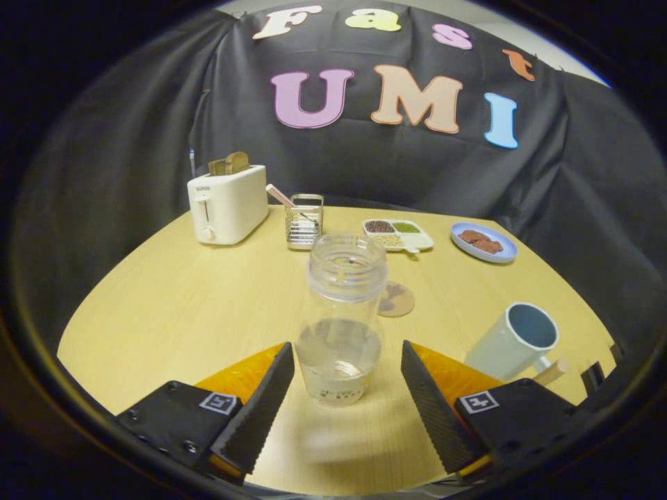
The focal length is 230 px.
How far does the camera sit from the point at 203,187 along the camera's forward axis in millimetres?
376

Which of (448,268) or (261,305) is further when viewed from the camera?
(448,268)

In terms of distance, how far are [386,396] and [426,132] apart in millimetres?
880

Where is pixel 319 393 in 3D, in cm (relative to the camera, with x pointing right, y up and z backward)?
(-1.5, -13.4, -15.2)

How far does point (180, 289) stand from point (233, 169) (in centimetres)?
30.2

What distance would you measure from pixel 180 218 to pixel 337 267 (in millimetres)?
711

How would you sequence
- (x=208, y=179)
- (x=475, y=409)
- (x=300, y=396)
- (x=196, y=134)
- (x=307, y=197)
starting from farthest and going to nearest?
(x=196, y=134) → (x=307, y=197) → (x=208, y=179) → (x=300, y=396) → (x=475, y=409)

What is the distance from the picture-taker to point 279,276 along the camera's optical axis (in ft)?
1.211

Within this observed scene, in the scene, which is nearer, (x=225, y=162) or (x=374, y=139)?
(x=225, y=162)

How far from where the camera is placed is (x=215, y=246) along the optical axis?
1.469ft

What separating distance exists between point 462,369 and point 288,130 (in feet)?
2.879

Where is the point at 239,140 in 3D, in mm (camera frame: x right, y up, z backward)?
(-368, 477, -722)

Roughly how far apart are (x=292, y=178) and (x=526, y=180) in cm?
100.8

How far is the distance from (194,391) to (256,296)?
0.856 ft

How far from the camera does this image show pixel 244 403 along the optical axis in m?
0.071

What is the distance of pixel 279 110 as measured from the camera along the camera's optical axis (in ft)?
2.194

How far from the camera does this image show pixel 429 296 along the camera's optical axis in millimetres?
338

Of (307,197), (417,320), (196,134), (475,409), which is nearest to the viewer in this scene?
(475,409)

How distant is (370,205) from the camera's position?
32.92 inches

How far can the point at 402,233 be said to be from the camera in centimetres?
50.4

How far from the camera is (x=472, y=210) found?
0.790m

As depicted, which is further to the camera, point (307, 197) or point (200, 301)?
point (307, 197)

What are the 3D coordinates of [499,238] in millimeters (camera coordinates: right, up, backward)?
(456, 42, -511)
